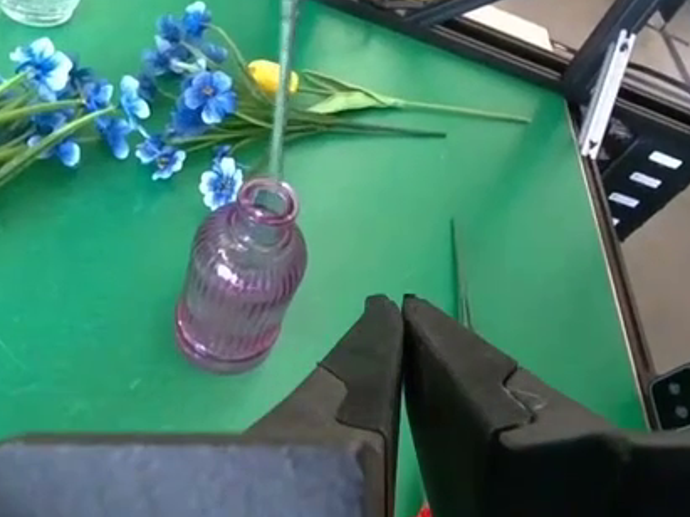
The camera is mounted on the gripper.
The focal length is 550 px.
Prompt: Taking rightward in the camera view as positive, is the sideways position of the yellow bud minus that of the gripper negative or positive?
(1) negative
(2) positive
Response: 1

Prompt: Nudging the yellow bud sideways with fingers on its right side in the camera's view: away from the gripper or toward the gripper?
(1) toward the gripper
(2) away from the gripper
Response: 2

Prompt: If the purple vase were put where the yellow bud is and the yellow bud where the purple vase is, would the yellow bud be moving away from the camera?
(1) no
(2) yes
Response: 1

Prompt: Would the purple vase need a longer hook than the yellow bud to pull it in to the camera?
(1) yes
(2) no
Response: 2

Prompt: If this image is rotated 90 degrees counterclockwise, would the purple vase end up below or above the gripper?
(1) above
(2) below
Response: 2

